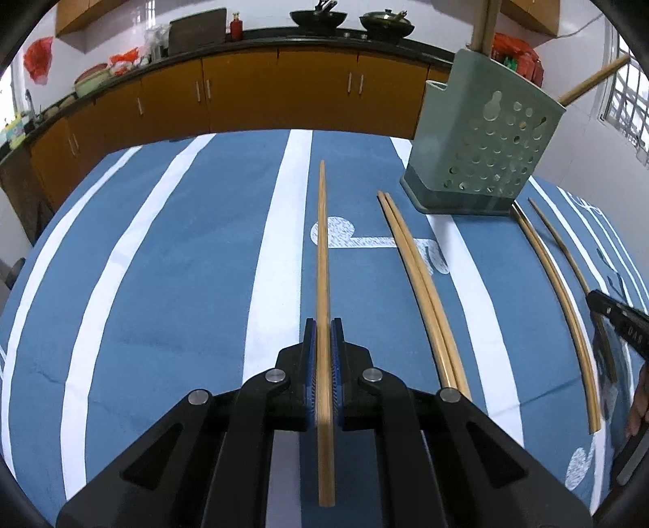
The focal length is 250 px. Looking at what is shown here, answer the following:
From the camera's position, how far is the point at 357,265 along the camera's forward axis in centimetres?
15.9

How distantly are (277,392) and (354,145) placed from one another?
274 mm

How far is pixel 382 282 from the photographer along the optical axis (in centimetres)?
15.3

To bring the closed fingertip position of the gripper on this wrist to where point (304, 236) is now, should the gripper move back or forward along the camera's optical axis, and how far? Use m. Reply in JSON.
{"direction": "forward", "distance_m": 0.042}

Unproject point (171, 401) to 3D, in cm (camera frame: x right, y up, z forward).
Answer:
(-7.7, -7.0, 9.6)

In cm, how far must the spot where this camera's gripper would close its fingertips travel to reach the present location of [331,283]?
3.0

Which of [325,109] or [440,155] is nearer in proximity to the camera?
[440,155]

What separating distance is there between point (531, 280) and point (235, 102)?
133.3cm

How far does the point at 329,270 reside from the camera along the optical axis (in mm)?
156

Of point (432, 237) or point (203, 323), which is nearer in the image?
point (203, 323)

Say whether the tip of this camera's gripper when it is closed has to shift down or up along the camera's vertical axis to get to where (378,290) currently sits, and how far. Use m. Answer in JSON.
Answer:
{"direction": "up", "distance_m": 0.019}

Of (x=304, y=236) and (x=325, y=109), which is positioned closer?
(x=304, y=236)

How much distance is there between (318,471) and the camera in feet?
0.256

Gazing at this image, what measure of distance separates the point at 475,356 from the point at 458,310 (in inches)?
1.29

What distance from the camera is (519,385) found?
0.108 meters

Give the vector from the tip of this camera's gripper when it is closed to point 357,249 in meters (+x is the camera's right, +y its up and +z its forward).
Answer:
(0.023, 0.044, 0.038)

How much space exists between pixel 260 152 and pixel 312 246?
0.488 ft

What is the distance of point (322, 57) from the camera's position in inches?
34.43

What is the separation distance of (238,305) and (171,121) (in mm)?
1405

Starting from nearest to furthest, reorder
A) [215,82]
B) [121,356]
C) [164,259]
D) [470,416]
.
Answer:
[470,416]
[121,356]
[164,259]
[215,82]

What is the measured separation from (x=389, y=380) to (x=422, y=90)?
4.650 feet

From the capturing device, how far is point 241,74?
896 mm

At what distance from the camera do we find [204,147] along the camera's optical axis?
256 mm

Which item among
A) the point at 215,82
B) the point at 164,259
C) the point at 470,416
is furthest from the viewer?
the point at 215,82

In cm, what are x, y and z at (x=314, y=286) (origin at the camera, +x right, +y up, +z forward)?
(-0.5, -1.4, 14.8)

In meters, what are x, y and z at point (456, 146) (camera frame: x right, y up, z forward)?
(0.098, 0.086, 0.151)

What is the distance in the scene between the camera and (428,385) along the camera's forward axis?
0.112 m
